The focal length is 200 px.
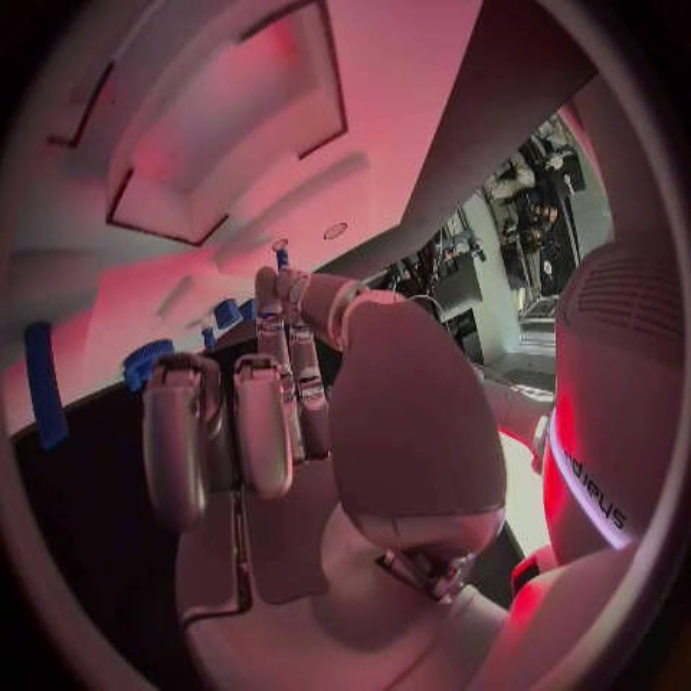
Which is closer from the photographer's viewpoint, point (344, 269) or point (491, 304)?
point (344, 269)

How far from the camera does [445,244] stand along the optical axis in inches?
50.74

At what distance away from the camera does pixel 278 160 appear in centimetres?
5.1

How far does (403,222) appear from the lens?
0.800 ft

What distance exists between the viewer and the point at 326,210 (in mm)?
121

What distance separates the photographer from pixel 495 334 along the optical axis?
254.1cm

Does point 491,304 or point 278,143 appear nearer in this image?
point 278,143

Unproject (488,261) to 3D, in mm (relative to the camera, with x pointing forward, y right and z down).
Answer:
(2397, 2310, -1038)

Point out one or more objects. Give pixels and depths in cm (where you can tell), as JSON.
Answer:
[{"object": "board", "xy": [218, 144]}, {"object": "small blue peg", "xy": [281, 258], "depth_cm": 12.9}, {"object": "long blue bar", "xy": [45, 383]}, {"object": "blue gear", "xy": [143, 362]}]

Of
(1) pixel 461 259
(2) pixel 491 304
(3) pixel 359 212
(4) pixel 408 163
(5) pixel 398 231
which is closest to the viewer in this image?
(4) pixel 408 163

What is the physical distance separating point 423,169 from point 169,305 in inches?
8.68

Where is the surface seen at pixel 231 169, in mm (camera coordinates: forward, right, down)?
(44, -33, -42)

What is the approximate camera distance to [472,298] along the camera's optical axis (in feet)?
4.503

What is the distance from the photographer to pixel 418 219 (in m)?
0.260

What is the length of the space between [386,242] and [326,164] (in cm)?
25.5

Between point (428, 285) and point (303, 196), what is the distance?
713 millimetres

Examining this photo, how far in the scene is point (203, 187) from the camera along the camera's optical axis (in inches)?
1.70

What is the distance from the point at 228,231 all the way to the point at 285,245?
0.050m
